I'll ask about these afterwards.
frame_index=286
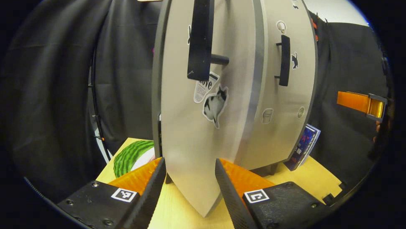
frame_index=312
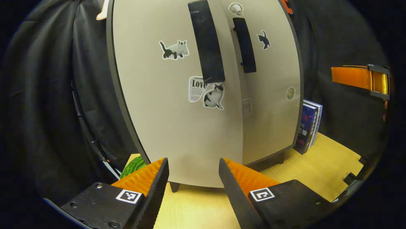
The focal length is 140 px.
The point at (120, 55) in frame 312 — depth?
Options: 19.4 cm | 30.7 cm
19.4 cm
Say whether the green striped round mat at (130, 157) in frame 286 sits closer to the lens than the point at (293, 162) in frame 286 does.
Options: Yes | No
Yes
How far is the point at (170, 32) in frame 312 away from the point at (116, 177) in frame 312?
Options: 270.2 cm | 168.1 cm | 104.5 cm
104.5 cm
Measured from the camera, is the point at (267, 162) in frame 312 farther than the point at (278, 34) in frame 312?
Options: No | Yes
Yes
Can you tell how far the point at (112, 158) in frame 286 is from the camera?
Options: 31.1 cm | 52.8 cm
52.8 cm
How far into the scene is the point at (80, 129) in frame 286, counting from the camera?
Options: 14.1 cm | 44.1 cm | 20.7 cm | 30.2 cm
44.1 cm
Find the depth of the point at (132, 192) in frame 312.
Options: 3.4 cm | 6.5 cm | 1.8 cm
6.5 cm
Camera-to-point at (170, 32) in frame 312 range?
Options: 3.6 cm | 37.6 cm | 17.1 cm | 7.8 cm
17.1 cm
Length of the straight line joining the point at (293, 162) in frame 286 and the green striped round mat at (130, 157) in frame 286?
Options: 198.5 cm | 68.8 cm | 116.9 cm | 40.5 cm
68.8 cm
